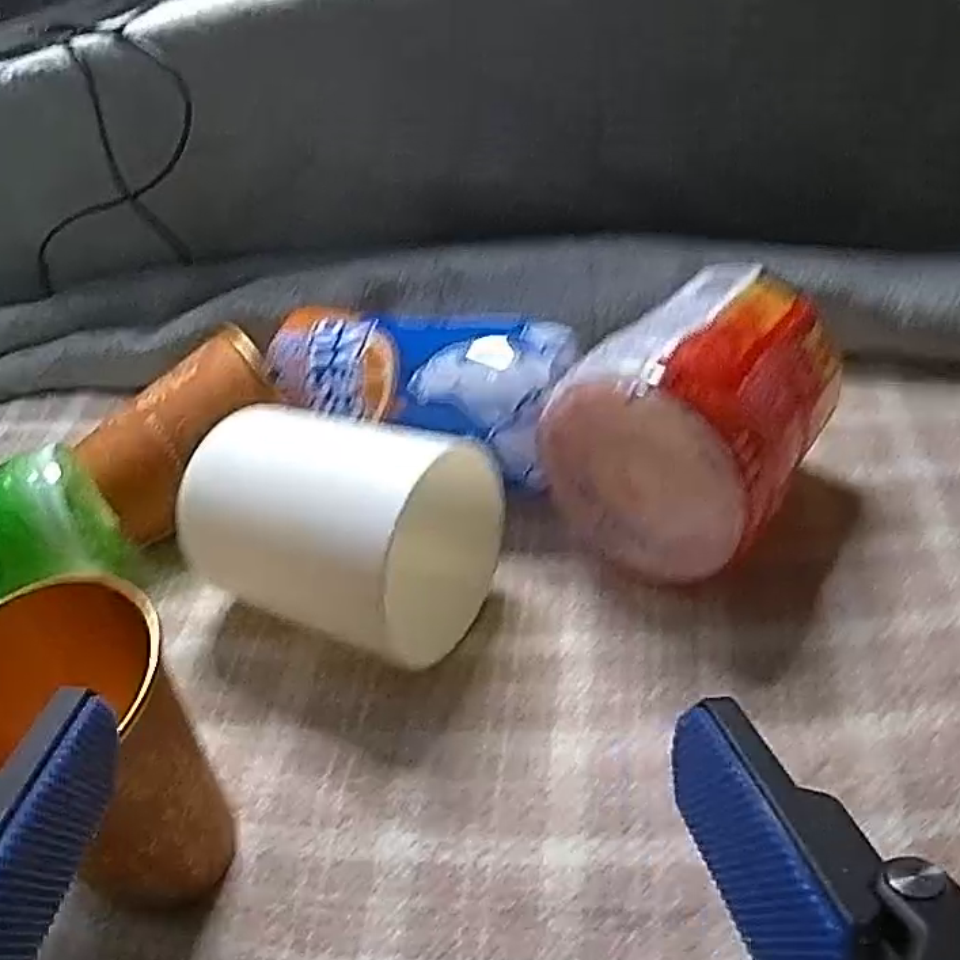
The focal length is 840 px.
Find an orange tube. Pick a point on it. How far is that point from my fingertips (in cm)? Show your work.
Where the fingertips would meet: pixel (395, 713), depth ≈ 12.9 cm
Orange tube: pixel (166, 427), depth ≈ 32.8 cm
Forward = object depth - fingertip depth = 32.8 - 12.9 = 19.9 cm
Right of the fingertips ≈ -9.0 cm
Down from the fingertips ≈ -5.9 cm
Straight-line distance = √(forward² + right² + down²) = √(19.9² + (-9.0)² + (-5.9)²) = 22.6 cm
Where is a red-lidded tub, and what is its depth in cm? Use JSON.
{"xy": [695, 440], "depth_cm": 23.5}
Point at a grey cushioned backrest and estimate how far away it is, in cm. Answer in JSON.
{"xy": [519, 114], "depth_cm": 37.5}
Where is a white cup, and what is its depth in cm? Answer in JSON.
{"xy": [342, 535], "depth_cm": 24.3}
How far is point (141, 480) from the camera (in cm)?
32.6
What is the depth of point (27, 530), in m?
0.296
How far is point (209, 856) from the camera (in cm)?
21.7
